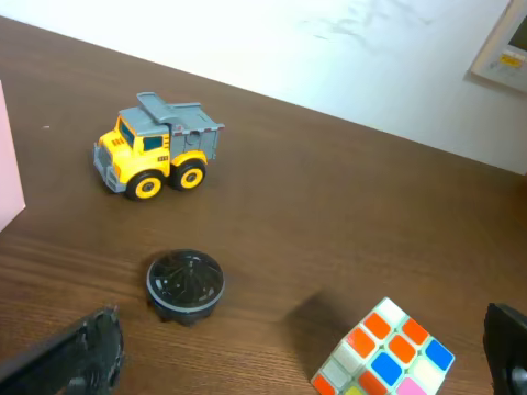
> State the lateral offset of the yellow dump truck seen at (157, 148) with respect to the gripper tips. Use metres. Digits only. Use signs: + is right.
-0.116
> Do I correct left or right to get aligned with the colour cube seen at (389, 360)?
right
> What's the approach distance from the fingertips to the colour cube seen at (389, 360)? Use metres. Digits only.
0.075
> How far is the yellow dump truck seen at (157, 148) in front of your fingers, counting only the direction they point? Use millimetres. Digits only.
219
